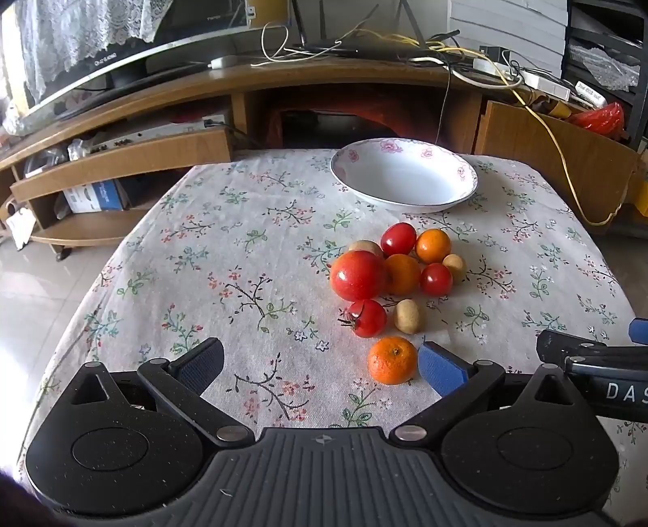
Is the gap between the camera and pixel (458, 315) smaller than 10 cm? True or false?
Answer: false
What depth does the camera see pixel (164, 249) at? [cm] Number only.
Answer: 28.6
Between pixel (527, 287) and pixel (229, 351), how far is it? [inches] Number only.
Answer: 10.7
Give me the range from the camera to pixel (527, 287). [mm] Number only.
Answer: 243
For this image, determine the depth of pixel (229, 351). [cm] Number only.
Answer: 21.2
